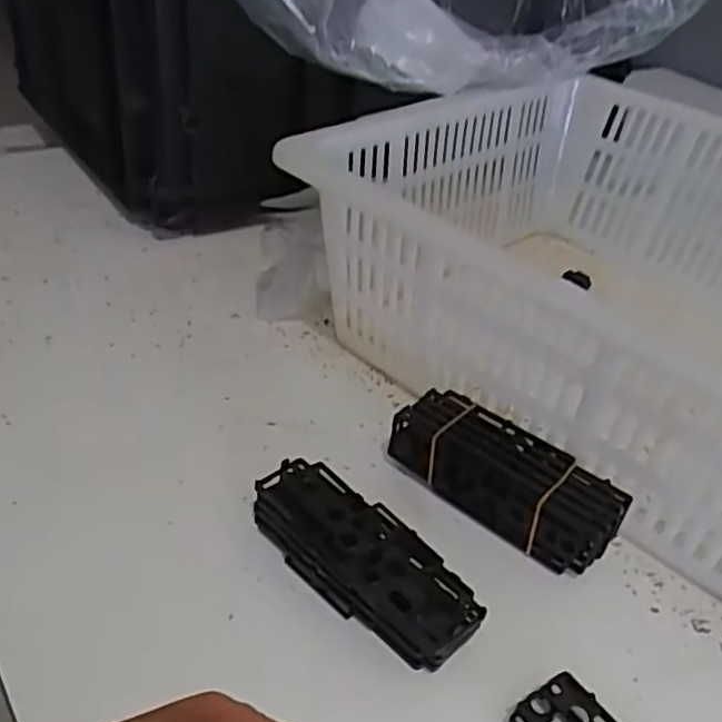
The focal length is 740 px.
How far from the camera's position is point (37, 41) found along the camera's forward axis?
819 millimetres

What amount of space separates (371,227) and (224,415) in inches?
5.88

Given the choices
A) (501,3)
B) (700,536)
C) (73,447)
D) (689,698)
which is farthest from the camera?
(501,3)

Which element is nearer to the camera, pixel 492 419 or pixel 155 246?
pixel 492 419

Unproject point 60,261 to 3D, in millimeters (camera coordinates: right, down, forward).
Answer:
(-238, -76, 587)

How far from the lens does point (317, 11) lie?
575mm

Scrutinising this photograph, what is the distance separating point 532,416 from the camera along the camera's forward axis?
436mm

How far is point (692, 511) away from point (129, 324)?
39.0cm

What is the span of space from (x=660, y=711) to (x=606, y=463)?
129mm

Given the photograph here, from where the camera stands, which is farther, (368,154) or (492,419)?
(368,154)

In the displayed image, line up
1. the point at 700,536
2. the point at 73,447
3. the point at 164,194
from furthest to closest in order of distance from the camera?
the point at 164,194
the point at 73,447
the point at 700,536

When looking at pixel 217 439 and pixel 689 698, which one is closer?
pixel 689 698

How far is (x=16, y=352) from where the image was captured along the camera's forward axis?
497mm

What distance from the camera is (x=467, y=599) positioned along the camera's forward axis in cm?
34.2

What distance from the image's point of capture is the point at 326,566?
346mm

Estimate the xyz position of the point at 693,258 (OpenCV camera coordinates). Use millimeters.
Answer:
(291, -87, 672)

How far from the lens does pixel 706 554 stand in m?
0.39

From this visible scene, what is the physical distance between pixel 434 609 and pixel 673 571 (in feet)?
0.53

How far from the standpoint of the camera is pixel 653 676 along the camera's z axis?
1.163ft

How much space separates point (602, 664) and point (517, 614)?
0.05 metres

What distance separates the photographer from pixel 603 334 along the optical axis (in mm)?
371

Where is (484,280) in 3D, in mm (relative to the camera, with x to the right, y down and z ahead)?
(67, -42, 414)

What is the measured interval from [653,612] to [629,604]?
1.3 cm
